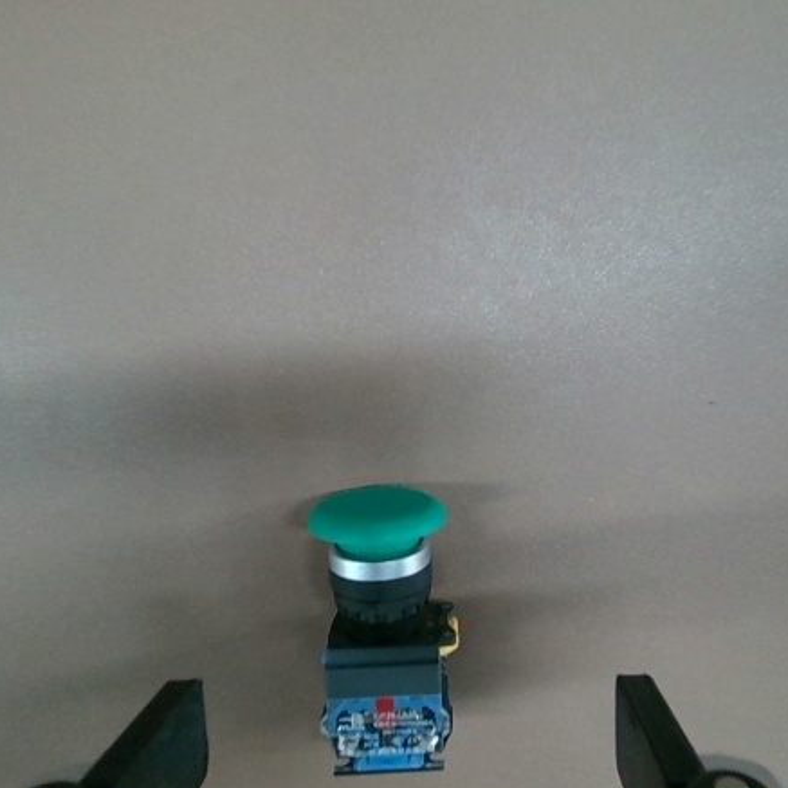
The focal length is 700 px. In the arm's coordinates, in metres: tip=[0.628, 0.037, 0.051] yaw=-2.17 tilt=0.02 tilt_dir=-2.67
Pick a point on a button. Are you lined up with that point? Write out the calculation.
Button: pixel (388, 671)
Where the gripper would land: (414, 634)
Error right in the picture ≈ -0.008 m
Error up in the picture ≈ -0.009 m
Picture right, in the arm's axes = (cos(yaw), sin(yaw)) = (cos(-2.17), sin(-2.17)) = (-0.564, -0.826)
Picture up, in the arm's axes = (-sin(yaw), cos(yaw)) = (0.826, -0.564)
Move = error right · picture right + error up · picture up = -0.008 · (-0.564, -0.826) + (-0.009) · (0.826, -0.564) = (-0.003, 0.012) m
New position = tip + move = (0.628, 0.037) + (-0.003, 0.012) = (0.625, 0.049) m
Distance to move = √((-0.003)² + 0.012²) = 0.012 m
Lined up (within 0.02 m)? 0.012 < 0.02, so yes
